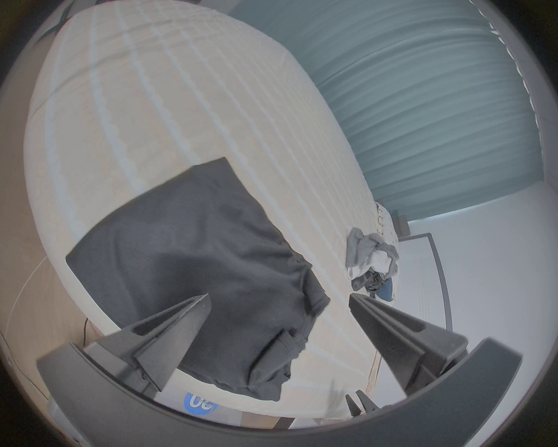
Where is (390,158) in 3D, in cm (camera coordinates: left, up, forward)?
(-108.5, 63.1, 118.3)

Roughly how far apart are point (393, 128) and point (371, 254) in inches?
53.01

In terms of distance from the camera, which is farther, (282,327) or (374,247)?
(374,247)

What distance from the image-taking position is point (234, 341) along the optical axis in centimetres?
13.8

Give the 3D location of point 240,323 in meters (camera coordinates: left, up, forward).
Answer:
(0.044, -0.115, 0.150)

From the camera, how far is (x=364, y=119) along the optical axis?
111.1cm

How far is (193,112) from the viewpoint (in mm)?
179

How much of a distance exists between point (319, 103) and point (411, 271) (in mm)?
1371

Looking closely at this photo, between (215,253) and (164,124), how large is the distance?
0.181 meters

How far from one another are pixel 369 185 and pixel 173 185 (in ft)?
5.745

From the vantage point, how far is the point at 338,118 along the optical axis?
4.023 ft

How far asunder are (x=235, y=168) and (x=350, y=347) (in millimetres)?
593

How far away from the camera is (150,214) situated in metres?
0.115

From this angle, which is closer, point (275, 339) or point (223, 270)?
point (223, 270)

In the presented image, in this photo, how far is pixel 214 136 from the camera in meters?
0.200

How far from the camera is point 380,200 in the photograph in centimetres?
147.3

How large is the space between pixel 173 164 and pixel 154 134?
0.167 feet

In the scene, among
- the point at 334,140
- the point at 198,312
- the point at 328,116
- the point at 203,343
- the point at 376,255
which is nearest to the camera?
the point at 198,312

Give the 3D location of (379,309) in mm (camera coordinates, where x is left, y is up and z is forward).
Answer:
(-52, -44, 62)

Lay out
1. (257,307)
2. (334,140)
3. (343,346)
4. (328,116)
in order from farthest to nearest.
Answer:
(328,116), (334,140), (343,346), (257,307)

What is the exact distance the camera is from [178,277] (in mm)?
120

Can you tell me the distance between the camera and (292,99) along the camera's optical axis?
44.9cm

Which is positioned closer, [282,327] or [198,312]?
[198,312]
